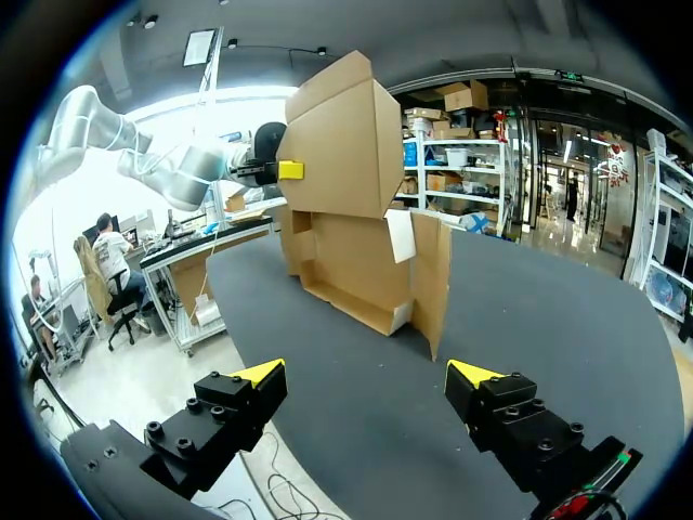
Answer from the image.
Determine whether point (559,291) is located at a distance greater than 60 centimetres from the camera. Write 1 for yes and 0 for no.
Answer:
0
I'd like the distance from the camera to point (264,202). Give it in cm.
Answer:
It's about 252.6 centimetres away.
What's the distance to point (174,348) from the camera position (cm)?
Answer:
125.0 centimetres, roughly.
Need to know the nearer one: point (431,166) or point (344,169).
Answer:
It's point (344,169).
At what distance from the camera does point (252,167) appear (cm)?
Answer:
31.2 centimetres.
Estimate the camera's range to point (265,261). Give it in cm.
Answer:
It's about 53.2 centimetres away.
